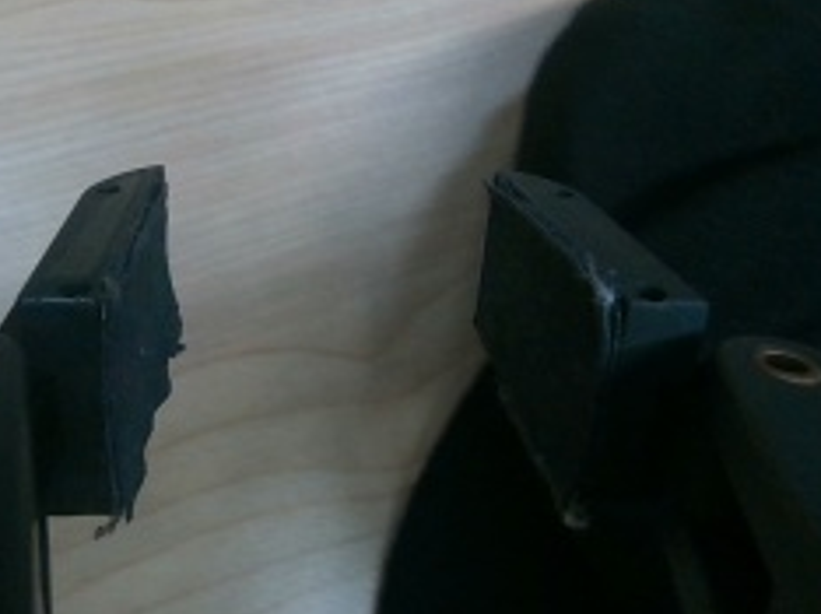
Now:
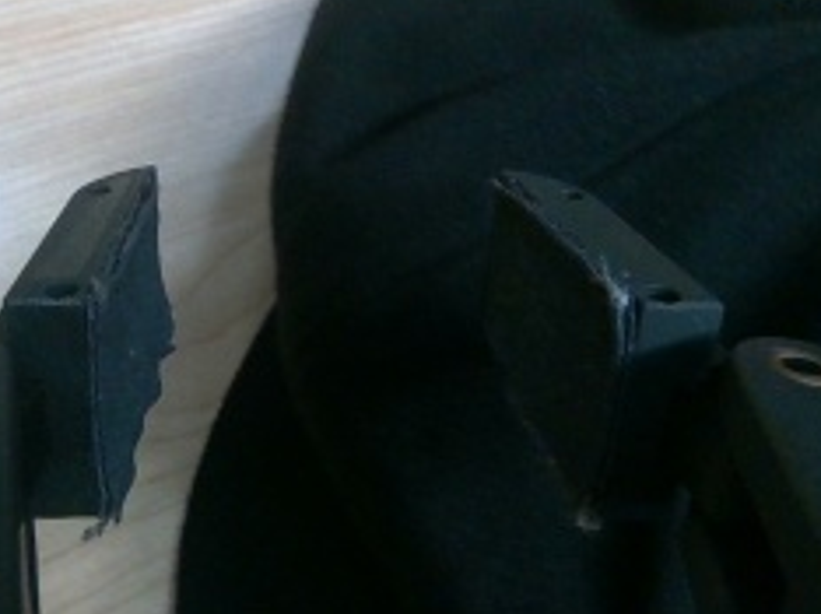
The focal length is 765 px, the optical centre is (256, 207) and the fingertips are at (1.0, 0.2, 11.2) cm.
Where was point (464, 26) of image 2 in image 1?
[721, 80]
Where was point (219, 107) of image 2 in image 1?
[413, 148]
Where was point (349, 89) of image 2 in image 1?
[585, 139]
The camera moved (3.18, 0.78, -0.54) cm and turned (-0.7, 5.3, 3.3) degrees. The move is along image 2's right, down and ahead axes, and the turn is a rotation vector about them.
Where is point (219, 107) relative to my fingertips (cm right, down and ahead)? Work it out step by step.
Match in image 1: (413, 148)
Lens distortion: small
Corrected for the turn = (413, 148) rotated by (0.7, -5.3, -3.3) degrees = (337, 133)
Disparity in x = 337 - 219 = 118 px
Pixels from centre = 337 - 256 = 81 px
Depth = (focal length * move right - pixels from centre * move ahead) / disparity = (765 * 3.18 - 81 * (-0.54)) / 118 = (2432.7 - (-43.74)) / 118 = 2476.44 / 118 = 21.0 cm
Right of the camera = (x - centre x) * depth / focal length = (219 - 256) * 21.0 / 765 = -1.0 cm
Down from the camera = (y - centre y) * depth / focal length = (107 - 207) * 21.0 / 765 = -2.7 cm
Offset = (right, down, depth) - fingertips = (-1.0, -2.7, 21.0) - (1.0, 0.2, 11.2) = (-2.0, -2.9, 9.8) cm
If I closed now, would that point be between the fingertips? no
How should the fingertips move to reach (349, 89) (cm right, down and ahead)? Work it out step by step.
Match in image 1: (585, 139)
Lens distortion: small
Corrected for the turn = (585, 139) rotated by (0.7, -5.3, -3.3) degrees = (500, 116)
Disparity in x = 500 - 349 = 151 px
Pixels from centre = 500 - 256 = 244 px
Depth = (focal length * move right - pixels from centre * move ahead) / disparity = (765 * 3.18 - 244 * (-0.54)) / 151 = (2432.7 - (-131.76)) / 151 = 2564.46 / 151 = 17.0 cm
Right of the camera = (x - centre x) * depth / focal length = (349 - 256) * 17.0 / 765 = 2.1 cm
Down from the camera = (y - centre y) * depth / focal length = (89 - 207) * 17.0 / 765 = -2.6 cm
Offset = (right, down, depth) - fingertips = (2.1, -2.6, 17.0) - (1.0, 0.2, 11.2) = (1.1, -2.8, 5.8) cm
If I closed now, would that point be between the fingertips? no
